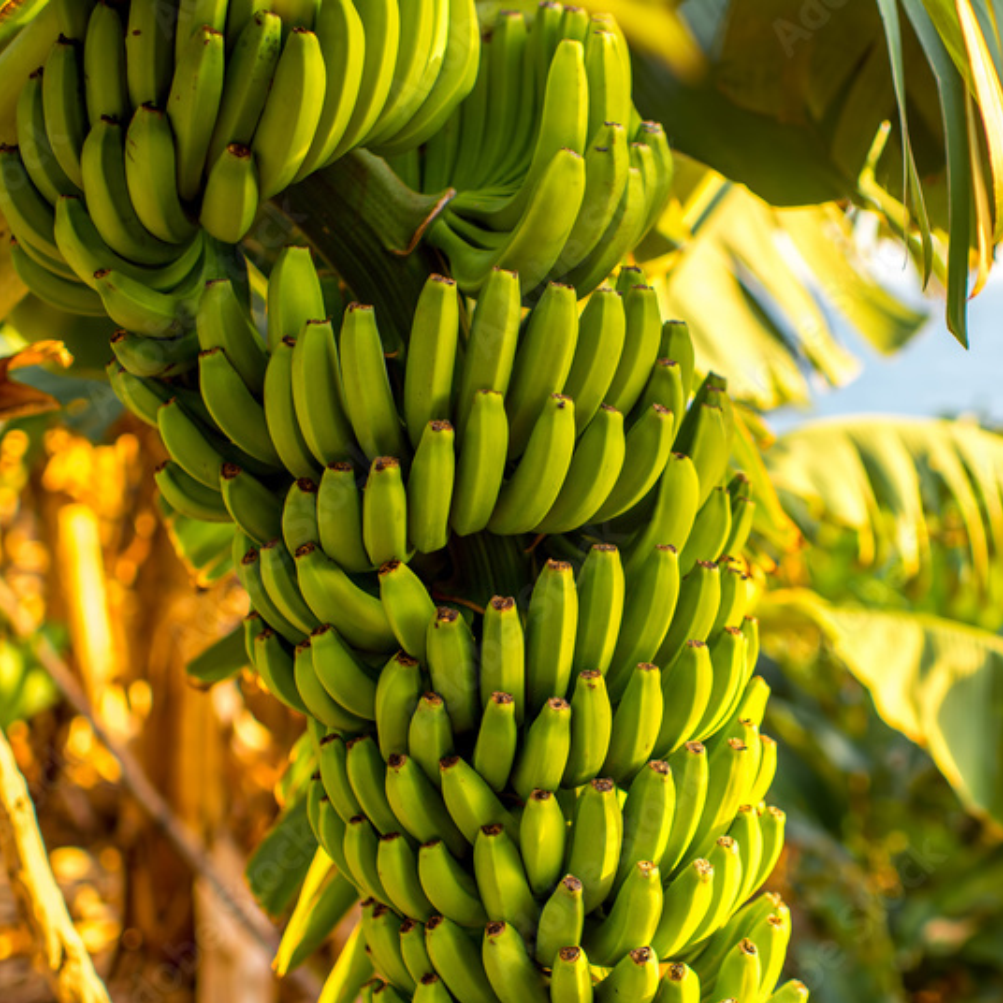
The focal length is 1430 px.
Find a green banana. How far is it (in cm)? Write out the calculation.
Position in the image: (193, 100)
Endpoints: (191, 30), (195, 201)
Apparent span = sqrt((195 - 191)^2 + (201 - 30)^2) = 171 px
Actual span ≈ 13.8 cm
Distance = focal length * actual span / apparent span = 1430 * 13.8 / 171 = 115.4 cm
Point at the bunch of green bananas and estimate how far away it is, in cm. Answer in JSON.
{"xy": [509, 676], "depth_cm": 119.1}
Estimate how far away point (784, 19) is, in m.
1.549
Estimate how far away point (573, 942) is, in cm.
118.1
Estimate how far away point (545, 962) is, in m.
1.195
